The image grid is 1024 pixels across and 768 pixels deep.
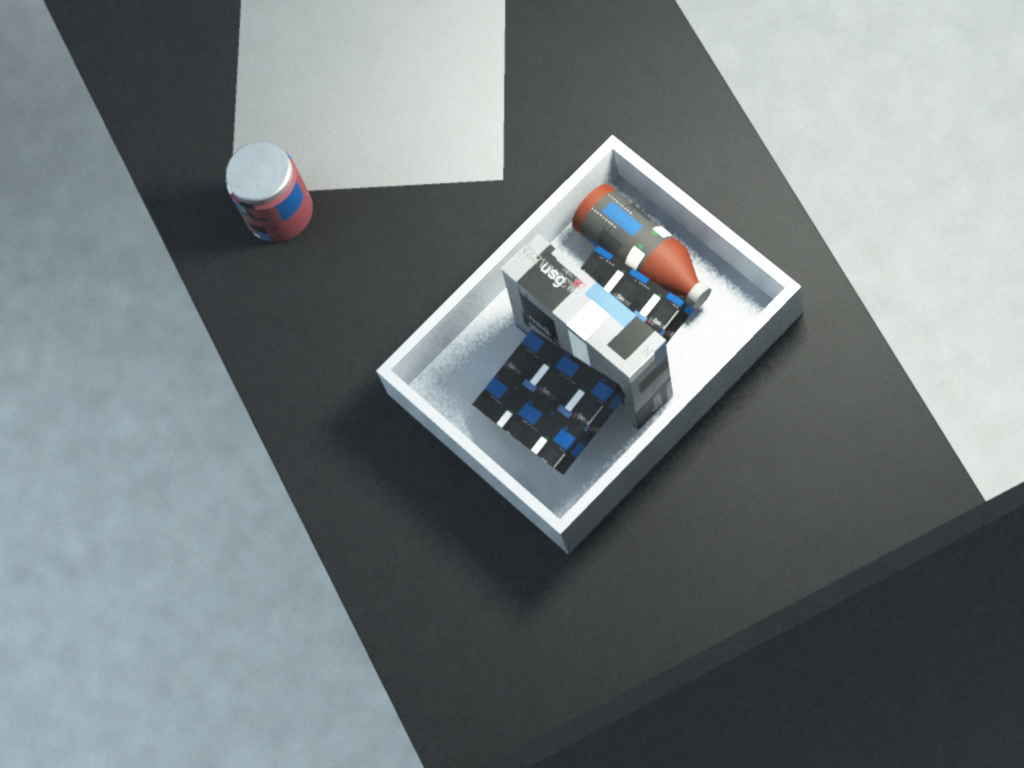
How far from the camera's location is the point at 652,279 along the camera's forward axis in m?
3.097

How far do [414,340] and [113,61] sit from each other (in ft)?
1.987

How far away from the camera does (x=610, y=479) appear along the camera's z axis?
2993mm

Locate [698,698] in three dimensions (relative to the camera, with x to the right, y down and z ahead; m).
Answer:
(0.177, 0.298, 2.515)

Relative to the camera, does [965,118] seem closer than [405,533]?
No

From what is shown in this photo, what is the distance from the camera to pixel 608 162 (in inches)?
124.64

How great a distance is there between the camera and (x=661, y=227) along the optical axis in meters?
3.127

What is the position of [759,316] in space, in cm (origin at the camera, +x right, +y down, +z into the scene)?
(28.4, -7.7, 304.0)

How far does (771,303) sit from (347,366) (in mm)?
516

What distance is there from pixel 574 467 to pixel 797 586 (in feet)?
0.969

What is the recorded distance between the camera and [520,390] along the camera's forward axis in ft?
10.092

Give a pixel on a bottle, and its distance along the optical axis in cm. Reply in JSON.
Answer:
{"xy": [639, 243], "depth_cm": 310.2}

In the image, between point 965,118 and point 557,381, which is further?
point 965,118

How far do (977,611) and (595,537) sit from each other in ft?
1.664

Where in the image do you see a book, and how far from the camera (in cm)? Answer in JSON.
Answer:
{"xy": [565, 386], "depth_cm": 304.0}

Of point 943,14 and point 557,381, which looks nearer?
point 557,381

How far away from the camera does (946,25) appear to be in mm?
4264

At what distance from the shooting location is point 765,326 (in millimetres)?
3046

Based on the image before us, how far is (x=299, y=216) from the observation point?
10.548ft
